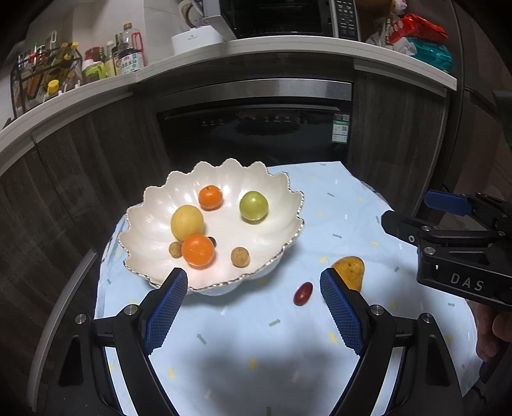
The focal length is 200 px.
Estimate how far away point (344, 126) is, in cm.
44.4
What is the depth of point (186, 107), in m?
0.497
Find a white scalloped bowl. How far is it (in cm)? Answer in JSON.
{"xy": [146, 240], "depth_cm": 28.6}
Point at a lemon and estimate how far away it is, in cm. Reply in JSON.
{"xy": [187, 221], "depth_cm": 27.7}
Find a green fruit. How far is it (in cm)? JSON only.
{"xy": [253, 204], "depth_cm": 30.7}
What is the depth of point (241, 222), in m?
0.335
